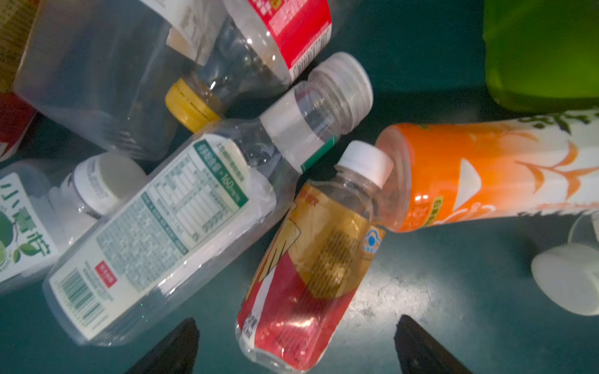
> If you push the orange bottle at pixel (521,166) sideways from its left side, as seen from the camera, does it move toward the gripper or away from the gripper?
away from the gripper
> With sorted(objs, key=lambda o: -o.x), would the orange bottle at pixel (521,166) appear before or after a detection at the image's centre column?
before
